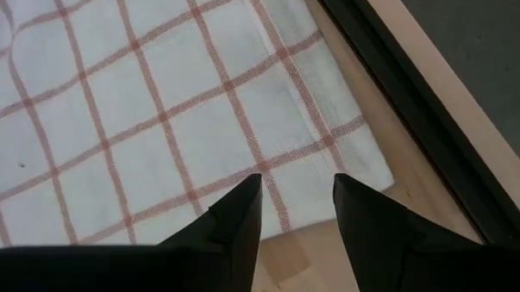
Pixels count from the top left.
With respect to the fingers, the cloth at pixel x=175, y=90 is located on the left.
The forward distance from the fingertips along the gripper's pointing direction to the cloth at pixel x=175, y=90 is 5 inches.
